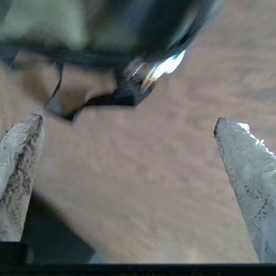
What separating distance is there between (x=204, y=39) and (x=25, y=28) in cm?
21.5

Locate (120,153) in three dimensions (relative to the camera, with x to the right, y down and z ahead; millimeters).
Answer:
(-33, 29, 443)

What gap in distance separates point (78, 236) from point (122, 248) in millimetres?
106

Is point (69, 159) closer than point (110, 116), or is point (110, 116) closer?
point (110, 116)

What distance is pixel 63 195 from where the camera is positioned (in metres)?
0.553

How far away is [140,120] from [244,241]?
0.882ft

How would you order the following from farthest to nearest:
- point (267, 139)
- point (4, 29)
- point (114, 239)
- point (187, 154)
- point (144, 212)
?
point (114, 239)
point (144, 212)
point (187, 154)
point (267, 139)
point (4, 29)

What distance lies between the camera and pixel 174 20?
0.171 m

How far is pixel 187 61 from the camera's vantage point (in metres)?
0.337

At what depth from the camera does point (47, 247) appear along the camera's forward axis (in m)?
0.482

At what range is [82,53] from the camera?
0.204 metres

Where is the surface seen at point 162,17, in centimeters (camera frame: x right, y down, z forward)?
(1.7, -8.3, 17.3)

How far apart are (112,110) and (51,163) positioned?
207 mm

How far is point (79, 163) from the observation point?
0.489m

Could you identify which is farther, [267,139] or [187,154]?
[187,154]

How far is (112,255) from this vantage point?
1.926 feet

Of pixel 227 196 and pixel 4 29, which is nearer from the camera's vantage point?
pixel 4 29

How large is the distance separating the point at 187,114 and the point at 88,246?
39.8cm

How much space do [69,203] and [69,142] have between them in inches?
6.61

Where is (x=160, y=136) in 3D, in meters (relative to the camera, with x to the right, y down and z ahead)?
(0.034, -0.002, 0.400)

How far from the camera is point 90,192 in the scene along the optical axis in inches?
20.26

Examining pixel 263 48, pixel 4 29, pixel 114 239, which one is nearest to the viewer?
pixel 4 29

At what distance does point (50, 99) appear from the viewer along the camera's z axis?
0.443 meters
